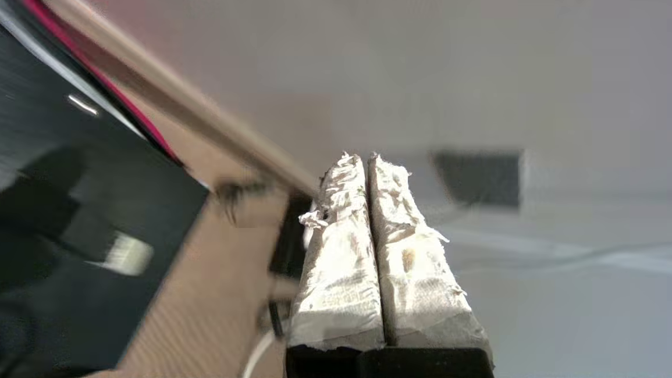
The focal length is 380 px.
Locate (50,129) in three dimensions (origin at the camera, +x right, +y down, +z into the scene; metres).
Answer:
(-0.192, -0.040, 0.246)

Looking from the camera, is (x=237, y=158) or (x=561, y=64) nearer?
(x=561, y=64)

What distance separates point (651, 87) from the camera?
0.888 ft

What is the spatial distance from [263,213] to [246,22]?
42.6 cm

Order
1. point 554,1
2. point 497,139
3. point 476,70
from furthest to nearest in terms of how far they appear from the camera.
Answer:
point 497,139
point 476,70
point 554,1

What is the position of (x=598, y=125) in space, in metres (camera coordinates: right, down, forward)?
(0.234, -0.057, 0.327)

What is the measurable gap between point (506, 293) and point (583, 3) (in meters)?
0.582

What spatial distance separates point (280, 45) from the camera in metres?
0.327

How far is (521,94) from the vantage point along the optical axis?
313mm

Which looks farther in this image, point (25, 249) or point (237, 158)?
point (237, 158)

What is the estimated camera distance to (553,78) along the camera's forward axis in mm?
287

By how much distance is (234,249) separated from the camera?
63.7cm

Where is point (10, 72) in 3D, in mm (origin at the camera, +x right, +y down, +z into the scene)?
(-202, -72, 225)

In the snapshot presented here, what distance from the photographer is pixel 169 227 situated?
326 mm

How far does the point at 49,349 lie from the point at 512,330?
2.212 feet

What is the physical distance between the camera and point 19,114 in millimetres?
231

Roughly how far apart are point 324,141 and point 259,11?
0.220 m

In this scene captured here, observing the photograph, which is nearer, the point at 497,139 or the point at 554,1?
the point at 554,1

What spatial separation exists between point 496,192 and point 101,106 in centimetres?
46.9

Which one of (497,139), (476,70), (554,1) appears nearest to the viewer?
(554,1)

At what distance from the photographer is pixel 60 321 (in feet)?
0.848

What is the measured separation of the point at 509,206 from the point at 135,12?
0.527m

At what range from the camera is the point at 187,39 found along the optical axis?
0.349 metres
